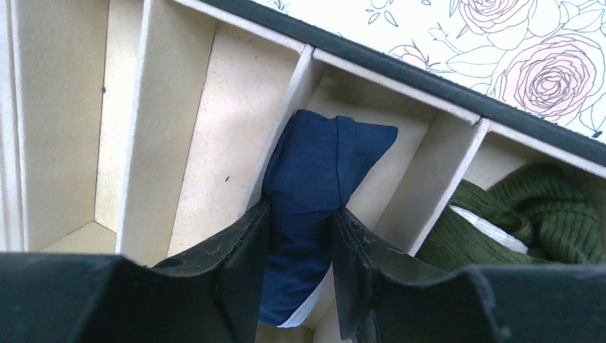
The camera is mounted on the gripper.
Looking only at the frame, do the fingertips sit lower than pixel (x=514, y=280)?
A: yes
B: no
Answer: B
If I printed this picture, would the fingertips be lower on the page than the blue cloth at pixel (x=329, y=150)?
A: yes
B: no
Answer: A
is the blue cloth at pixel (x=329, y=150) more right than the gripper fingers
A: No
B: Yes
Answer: B
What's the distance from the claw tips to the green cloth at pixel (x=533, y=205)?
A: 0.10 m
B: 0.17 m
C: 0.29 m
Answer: A
